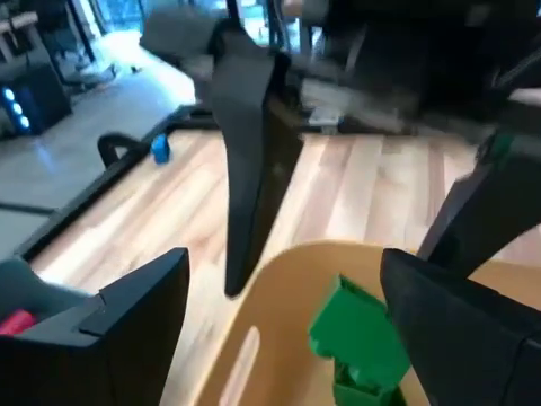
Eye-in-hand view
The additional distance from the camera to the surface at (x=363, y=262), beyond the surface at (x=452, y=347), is 18.1 centimetres.
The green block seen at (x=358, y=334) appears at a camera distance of 12.3 centimetres.
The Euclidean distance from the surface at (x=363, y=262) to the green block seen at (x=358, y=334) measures 13.8 centimetres.
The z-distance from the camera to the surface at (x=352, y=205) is 48.1 centimetres.
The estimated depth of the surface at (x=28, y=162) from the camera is 266.7 centimetres.
